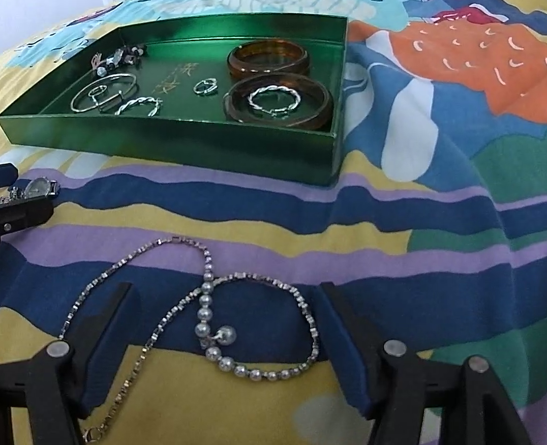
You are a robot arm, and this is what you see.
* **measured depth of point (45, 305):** 0.122 m.
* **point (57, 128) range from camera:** 0.184 m.
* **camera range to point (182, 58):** 0.287 m.
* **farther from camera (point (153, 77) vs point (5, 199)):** Point (153, 77).
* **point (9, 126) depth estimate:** 0.199 m.
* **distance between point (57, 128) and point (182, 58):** 0.161 m.
